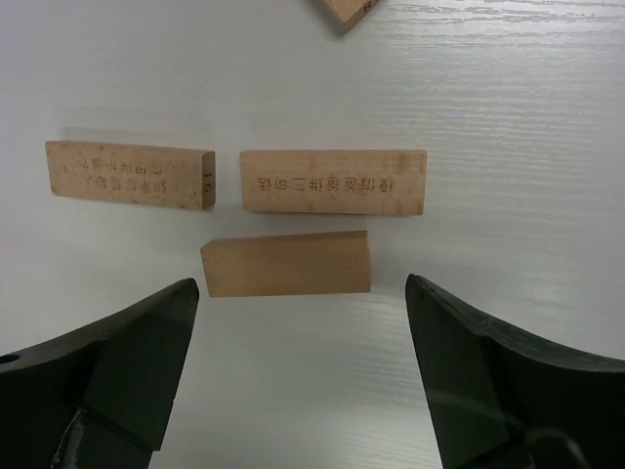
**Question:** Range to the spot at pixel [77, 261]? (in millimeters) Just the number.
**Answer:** 203

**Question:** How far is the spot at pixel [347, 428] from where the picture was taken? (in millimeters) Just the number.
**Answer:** 203

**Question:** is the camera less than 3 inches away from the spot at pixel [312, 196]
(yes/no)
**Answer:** No.

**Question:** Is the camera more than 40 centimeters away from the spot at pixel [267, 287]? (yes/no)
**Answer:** No.

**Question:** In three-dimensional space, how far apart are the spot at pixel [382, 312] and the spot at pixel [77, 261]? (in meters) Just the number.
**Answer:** 0.161

